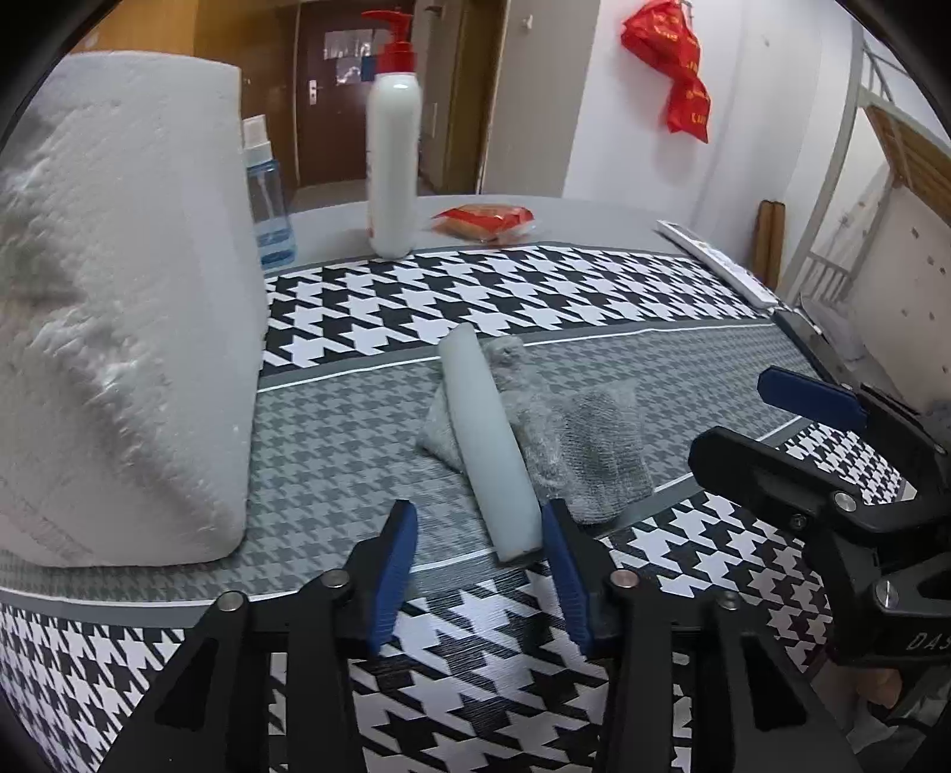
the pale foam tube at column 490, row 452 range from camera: 13.4cm
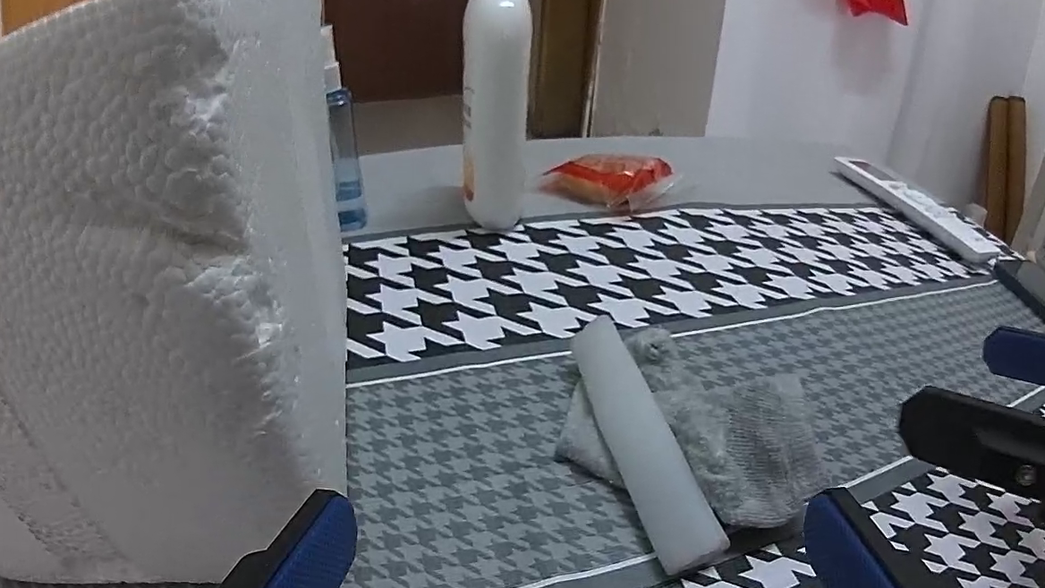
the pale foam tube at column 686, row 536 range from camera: 15.8cm
